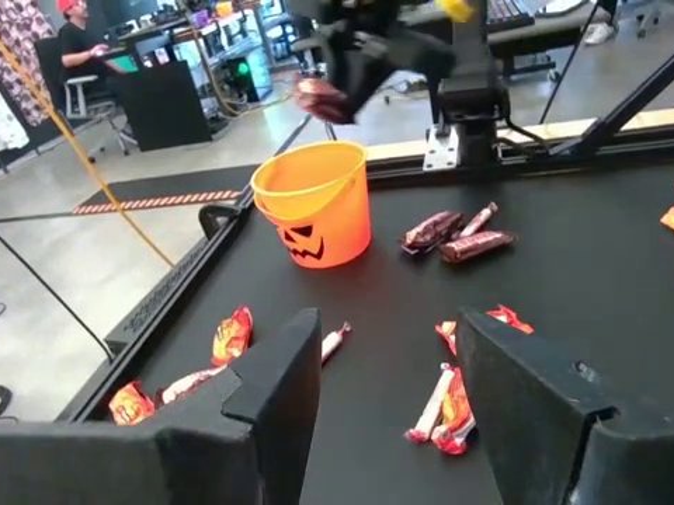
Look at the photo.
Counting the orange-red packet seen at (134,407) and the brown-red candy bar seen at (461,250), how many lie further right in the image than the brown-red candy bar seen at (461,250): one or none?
None

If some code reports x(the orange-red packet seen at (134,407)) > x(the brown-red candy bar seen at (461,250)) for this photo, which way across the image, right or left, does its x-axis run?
Left

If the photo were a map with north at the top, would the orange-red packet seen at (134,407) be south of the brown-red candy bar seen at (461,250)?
Yes

